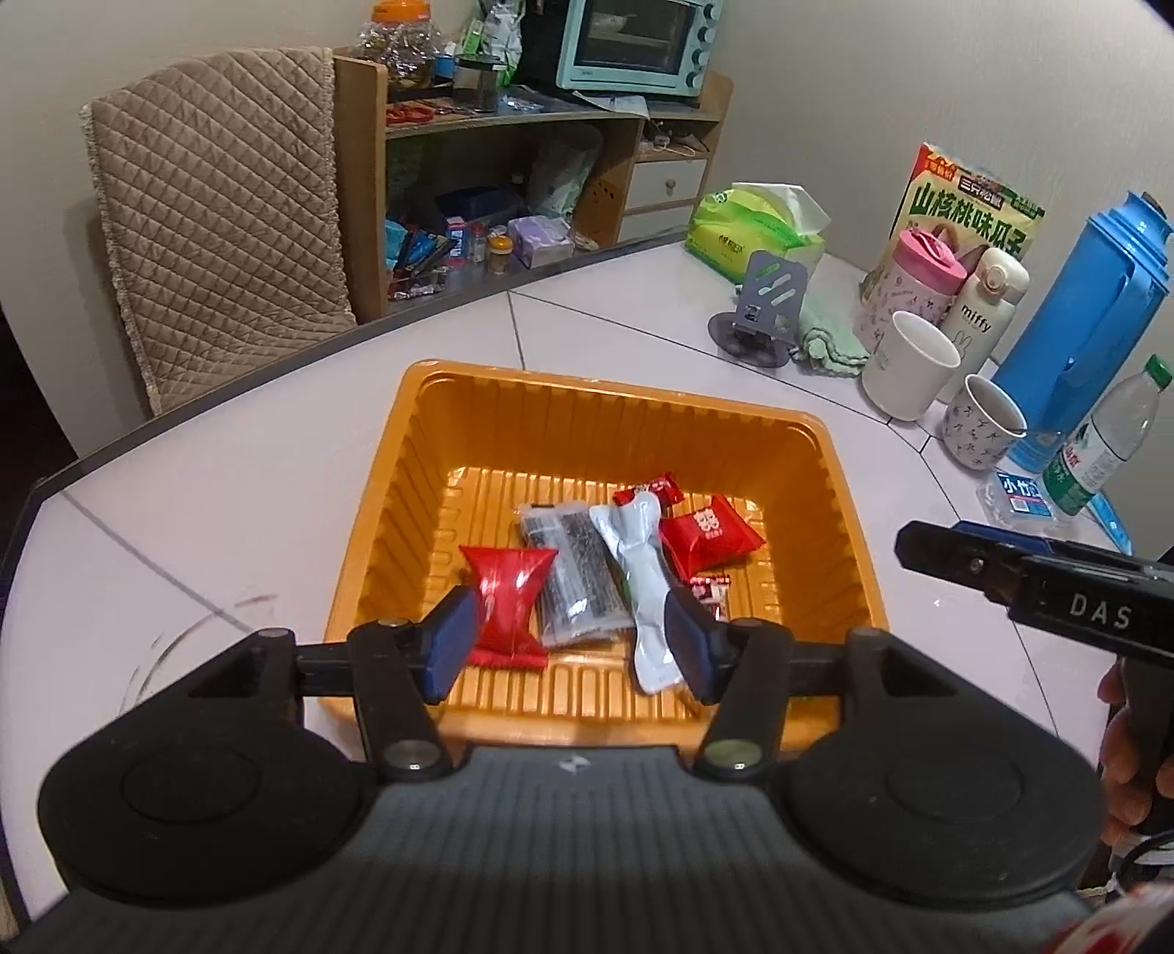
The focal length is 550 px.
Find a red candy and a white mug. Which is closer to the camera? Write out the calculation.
Red candy: pixel (511, 577), depth ≈ 27.2 cm
White mug: pixel (915, 359), depth ≈ 42.5 cm
Compare the depths: 27.2 < 42.5
Answer: red candy
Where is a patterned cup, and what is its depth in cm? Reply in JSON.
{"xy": [984, 422], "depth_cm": 41.1}
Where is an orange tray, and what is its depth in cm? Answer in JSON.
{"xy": [475, 442], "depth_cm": 34.7}
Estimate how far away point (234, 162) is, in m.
0.662
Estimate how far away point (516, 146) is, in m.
1.240
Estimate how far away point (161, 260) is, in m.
0.665
